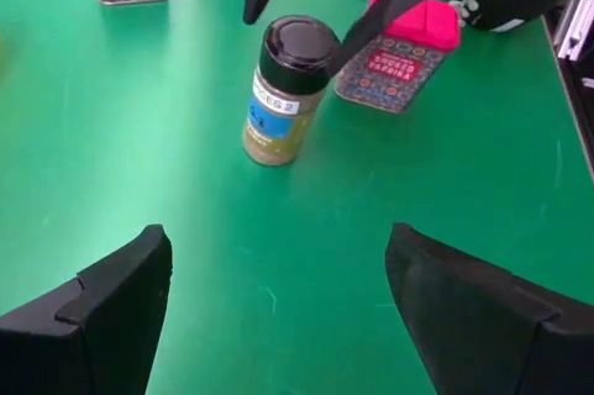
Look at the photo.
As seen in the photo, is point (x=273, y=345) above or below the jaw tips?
below
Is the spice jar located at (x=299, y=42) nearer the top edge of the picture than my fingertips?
yes
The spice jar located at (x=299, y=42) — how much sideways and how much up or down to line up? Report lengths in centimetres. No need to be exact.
right by 2 cm / up by 5 cm
